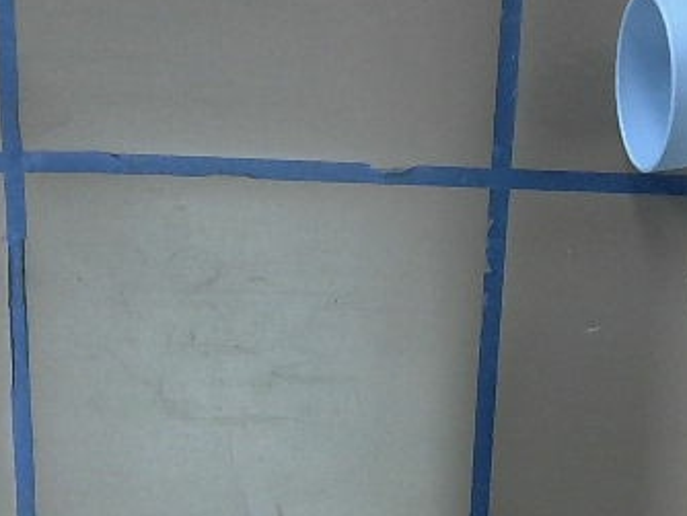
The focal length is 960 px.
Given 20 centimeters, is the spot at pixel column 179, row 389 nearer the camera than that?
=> Nope.
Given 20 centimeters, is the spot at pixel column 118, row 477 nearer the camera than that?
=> Nope.
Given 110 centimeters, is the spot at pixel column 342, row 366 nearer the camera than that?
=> Yep.
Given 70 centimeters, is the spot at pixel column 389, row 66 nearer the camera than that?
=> Yep.
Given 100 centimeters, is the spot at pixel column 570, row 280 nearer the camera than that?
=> Yep.
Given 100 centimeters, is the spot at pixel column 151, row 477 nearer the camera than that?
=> Yep.
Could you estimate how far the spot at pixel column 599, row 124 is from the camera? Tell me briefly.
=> Around 46.2 centimeters.
